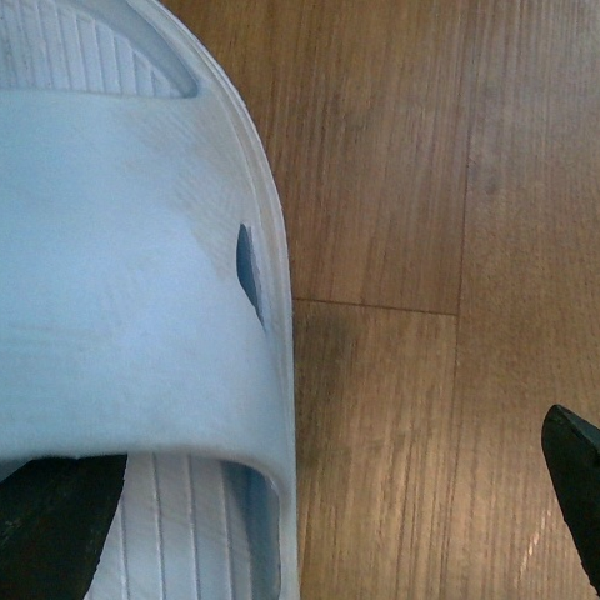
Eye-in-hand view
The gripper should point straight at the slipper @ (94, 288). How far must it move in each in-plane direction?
Translate 0.039 m to the left and 0.034 m up.
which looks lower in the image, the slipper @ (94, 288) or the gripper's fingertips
In the image, the gripper's fingertips appear lower than the slipper @ (94, 288).
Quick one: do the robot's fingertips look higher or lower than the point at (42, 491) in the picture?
In the picture, the robot's fingertips appear higher than the point at (42, 491).
